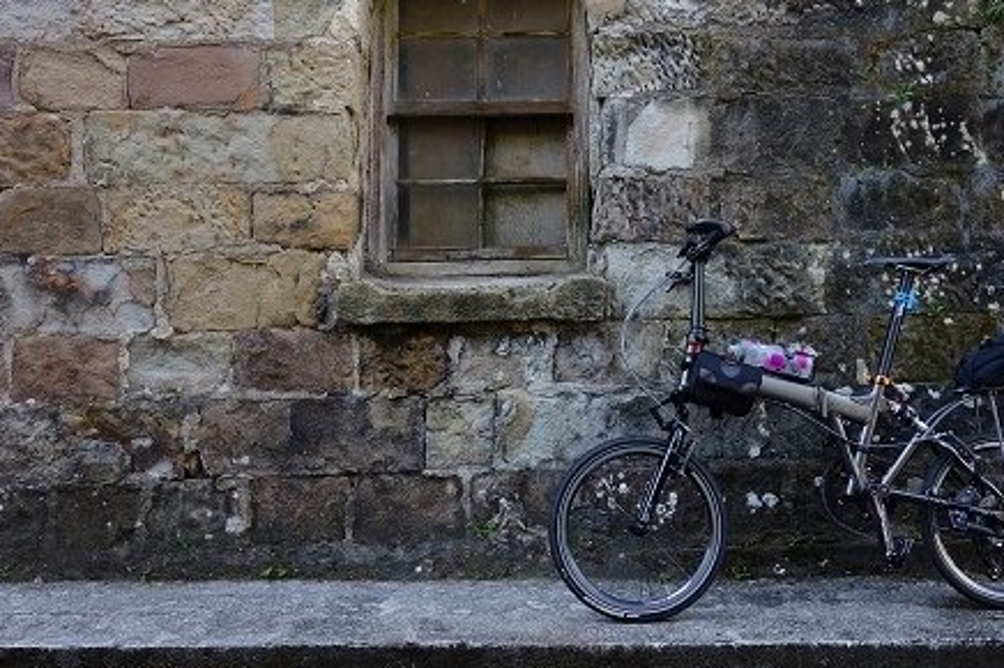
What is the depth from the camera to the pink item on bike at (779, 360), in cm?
441.8
